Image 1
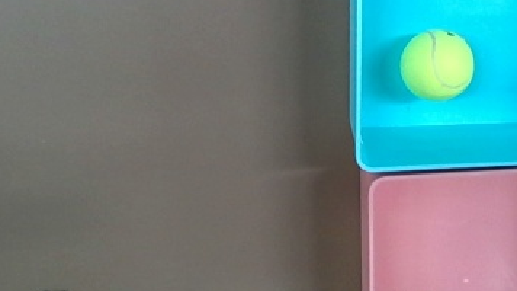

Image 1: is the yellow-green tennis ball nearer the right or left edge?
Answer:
right
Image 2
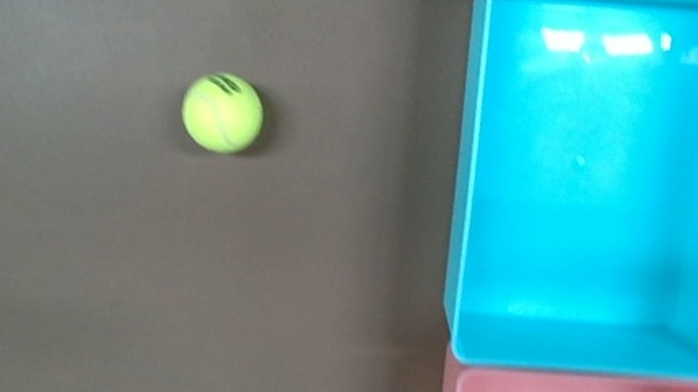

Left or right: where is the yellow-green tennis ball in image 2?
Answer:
left
